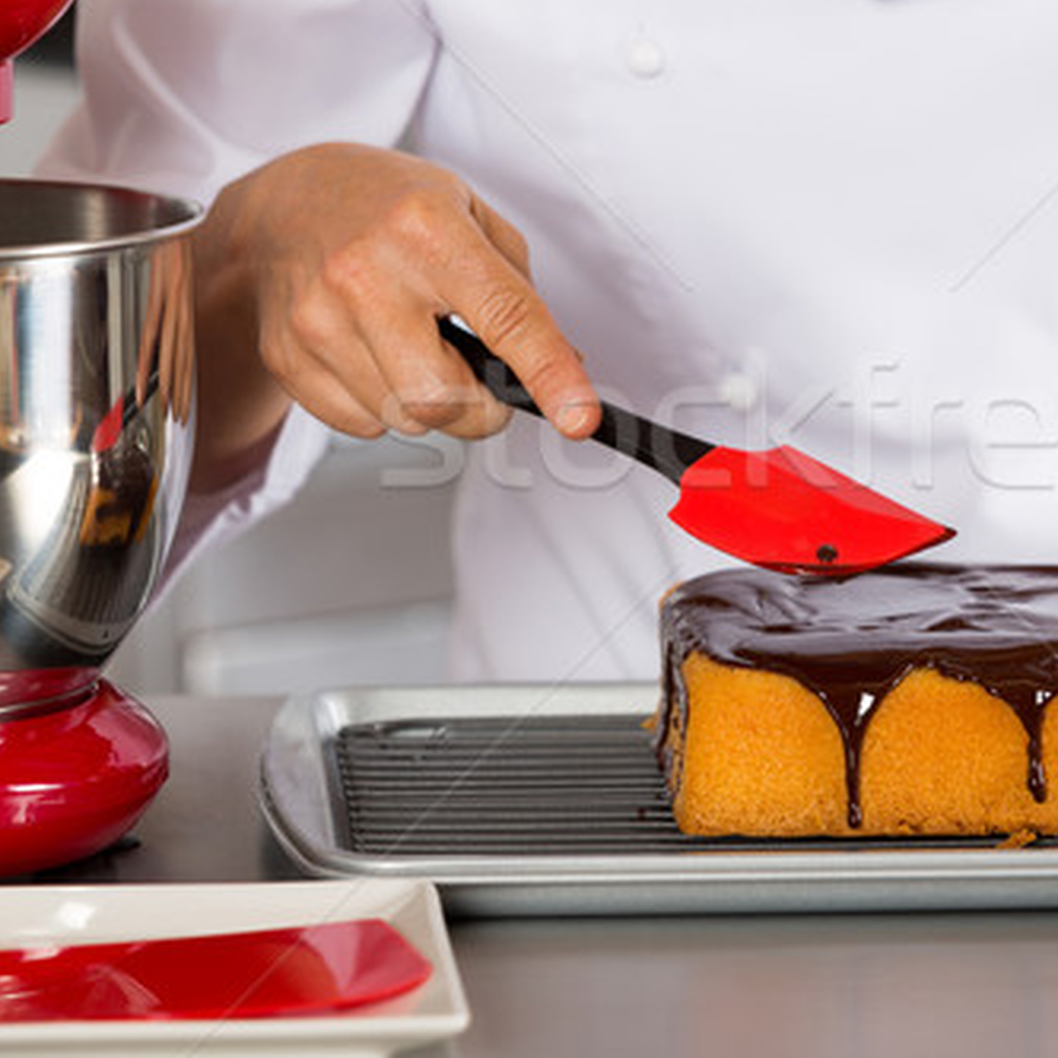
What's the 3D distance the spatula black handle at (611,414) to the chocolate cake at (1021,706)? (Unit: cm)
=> 16.2
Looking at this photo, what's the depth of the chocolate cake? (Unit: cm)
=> 111.1
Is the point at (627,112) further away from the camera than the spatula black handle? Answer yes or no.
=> Yes.
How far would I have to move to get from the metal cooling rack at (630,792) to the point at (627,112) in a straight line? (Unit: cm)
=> 34.3
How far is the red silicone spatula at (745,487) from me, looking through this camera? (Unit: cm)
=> 115.4
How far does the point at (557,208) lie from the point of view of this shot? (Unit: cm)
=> 140.4
